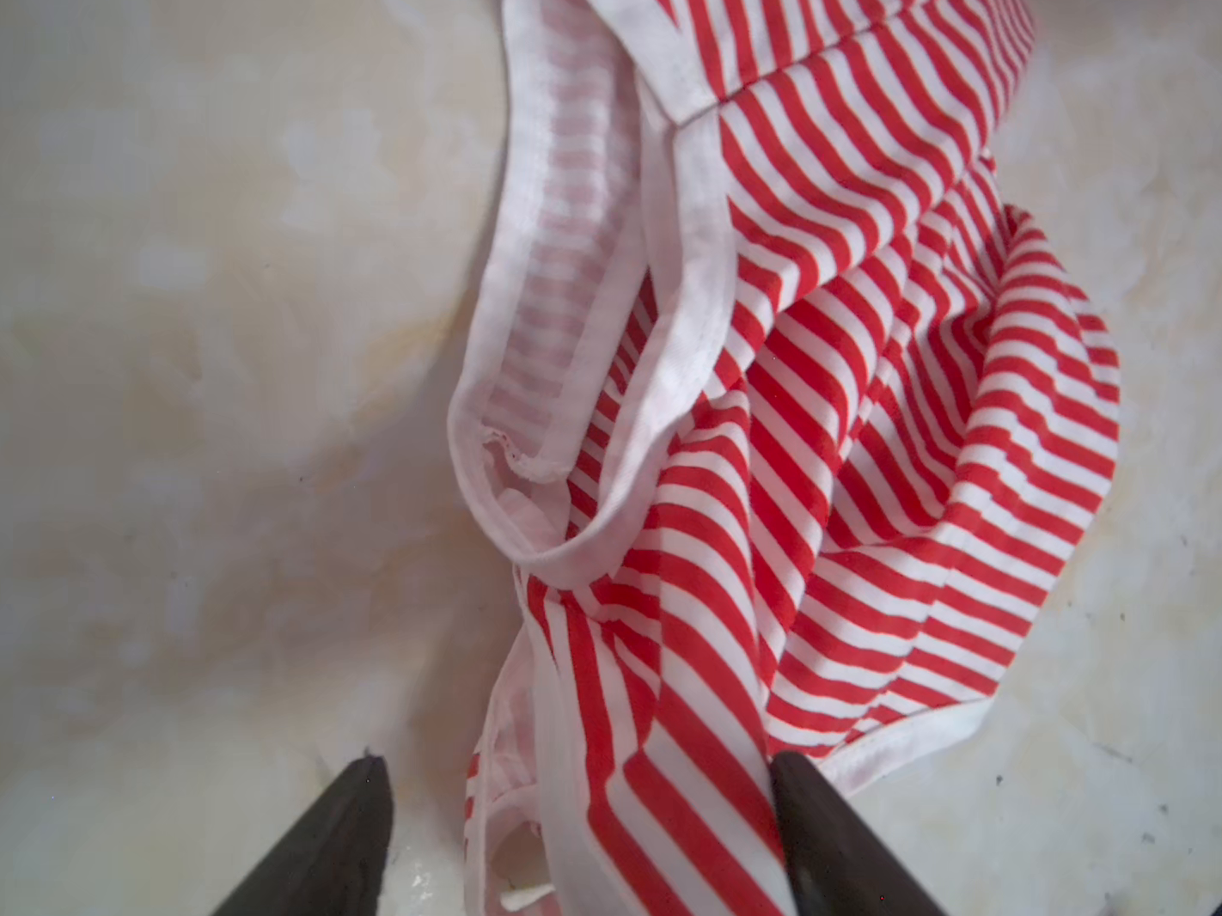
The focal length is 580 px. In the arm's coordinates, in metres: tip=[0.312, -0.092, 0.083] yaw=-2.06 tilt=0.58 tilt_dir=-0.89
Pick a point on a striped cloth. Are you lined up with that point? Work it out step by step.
Striped cloth: pixel (789, 474)
Where the gripper would land: (500, 680)
Gap right in the image ~ 0.063 m
Gap up in the image ~ 0.053 m
Image right, in the arm's axes = (cos(yaw), sin(yaw)) = (cos(-2.06), sin(-2.06)) = (-0.470, -0.883)
Image up, in the arm's axes = (-sin(yaw), cos(yaw)) = (0.883, -0.470)
Move = gap right * image right + gap up * image up = 0.063 * (-0.470, -0.883) + 0.053 * (0.883, -0.470) = (0.017, -0.081) m
Goal = tip + move = (0.312, -0.092) + (0.017, -0.081) = (0.329, -0.173) m
Distance to move = sqrt(0.017**2 + (-0.081)**2) = 0.083 m
Lined up (within 0.02 m)? 0.083 >= 0.02, so no
